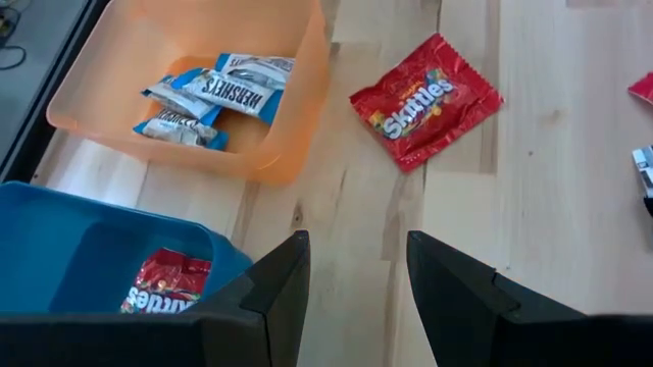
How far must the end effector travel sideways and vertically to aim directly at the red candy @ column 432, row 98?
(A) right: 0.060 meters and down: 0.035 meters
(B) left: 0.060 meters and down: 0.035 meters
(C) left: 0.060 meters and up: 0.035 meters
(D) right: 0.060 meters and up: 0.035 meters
D
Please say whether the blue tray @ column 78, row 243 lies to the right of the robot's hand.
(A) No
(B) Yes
A
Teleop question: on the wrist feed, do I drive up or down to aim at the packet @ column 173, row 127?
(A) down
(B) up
B
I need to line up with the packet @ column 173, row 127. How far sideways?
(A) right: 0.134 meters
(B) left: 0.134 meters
B
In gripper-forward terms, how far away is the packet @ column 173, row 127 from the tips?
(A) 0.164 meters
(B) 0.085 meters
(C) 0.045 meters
A
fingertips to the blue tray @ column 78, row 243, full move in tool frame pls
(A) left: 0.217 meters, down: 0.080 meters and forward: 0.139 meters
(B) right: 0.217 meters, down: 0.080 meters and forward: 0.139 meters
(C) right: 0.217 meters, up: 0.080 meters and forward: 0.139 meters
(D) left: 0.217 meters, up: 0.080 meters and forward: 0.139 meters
A
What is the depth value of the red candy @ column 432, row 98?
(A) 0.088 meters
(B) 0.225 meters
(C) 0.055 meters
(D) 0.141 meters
B
